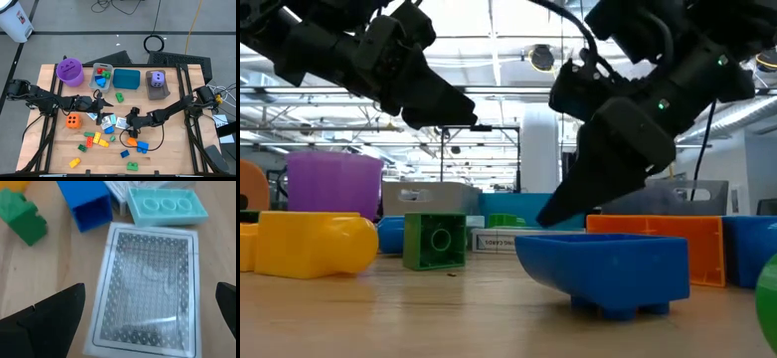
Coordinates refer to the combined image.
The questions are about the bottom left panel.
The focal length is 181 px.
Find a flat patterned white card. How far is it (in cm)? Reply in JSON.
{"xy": [145, 291], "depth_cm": 11.6}
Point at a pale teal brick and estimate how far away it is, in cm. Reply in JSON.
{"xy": [168, 206], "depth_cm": 15.0}
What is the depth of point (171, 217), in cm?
13.8
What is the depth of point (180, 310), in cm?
11.0
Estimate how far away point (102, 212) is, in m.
0.155
